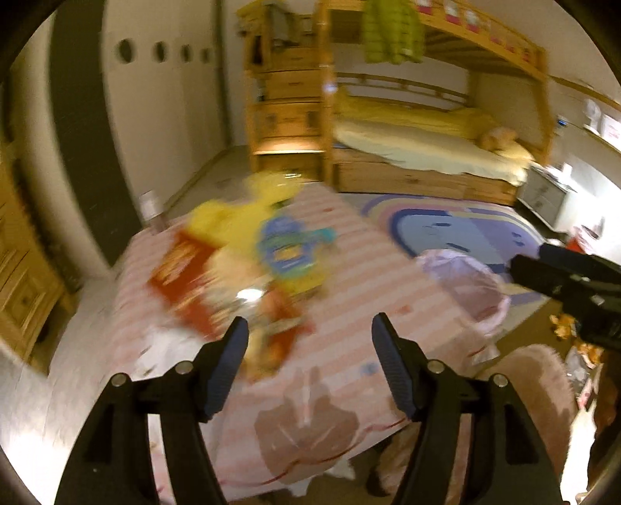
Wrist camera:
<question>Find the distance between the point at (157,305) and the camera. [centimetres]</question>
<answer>~27.6 cm</answer>
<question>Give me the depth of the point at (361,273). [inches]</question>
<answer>~12.4 in</answer>
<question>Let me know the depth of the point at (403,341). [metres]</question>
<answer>~0.090 m</answer>
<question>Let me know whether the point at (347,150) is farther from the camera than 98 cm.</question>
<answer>yes</answer>
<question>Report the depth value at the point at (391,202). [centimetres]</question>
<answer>~132.8 cm</answer>
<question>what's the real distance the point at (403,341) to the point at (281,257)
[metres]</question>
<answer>~0.156 m</answer>
